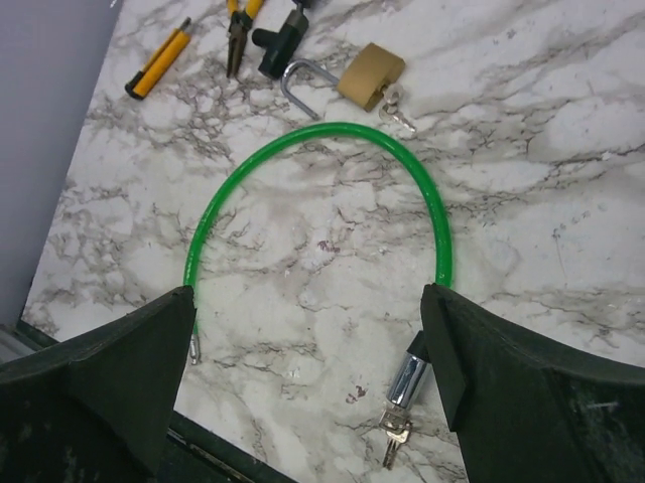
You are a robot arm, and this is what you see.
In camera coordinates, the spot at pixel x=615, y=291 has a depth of 26.0 cm.
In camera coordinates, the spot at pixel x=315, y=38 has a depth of 43.9 cm.
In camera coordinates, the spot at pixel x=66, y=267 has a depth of 59.1 cm.
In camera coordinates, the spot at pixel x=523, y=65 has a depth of 32.1 cm.
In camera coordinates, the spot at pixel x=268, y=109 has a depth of 45.1 cm.
